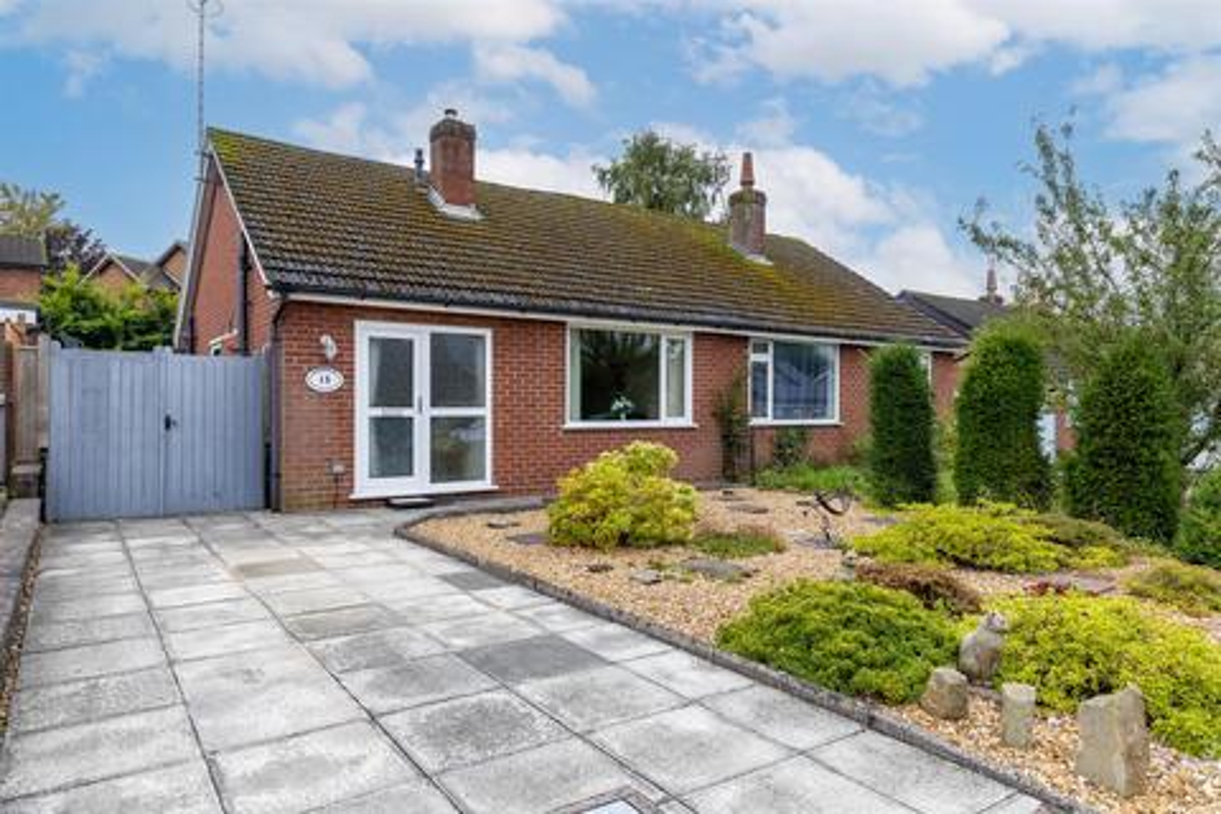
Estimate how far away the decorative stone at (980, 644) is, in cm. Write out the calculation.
Endpoints: (992, 611), (975, 684)
Physical size ~ 35.9 cm
Size in the image = sqrt((992 - 975)**2 + (684 - 611)**2) = 75 px
Focal length ~ 790 px
Distance from the camera = focal length * physical size / size in the image = 790 * 35.9 / 75 = 378.1 cm
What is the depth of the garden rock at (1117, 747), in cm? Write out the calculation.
Endpoints: (1128, 686), (1128, 796)
Physical size ~ 40.1 cm
Size in the image = 796 - 686 = 110 px
Distance from the camera = focal length * physical size / size in the image = 790 * 40.1 / 110 = 288.0 cm
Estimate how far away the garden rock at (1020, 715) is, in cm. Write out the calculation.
Endpoints: (1020, 683), (1015, 748)
Physical size ~ 25.9 cm
Size in the image = sqrt((1020 - 1015)**2 + (748 - 683)**2) = 65 px
Distance from the camera = focal length * physical size / size in the image = 790 * 25.9 / 65 = 314.8 cm
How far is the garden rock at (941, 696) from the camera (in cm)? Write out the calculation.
Endpoints: (945, 666), (945, 720)
Physical size ~ 23.1 cm
Size in the image = 720 - 666 = 54 px
Distance from the camera = focal length * physical size / size in the image = 790 * 23.1 / 54 = 337.9 cm
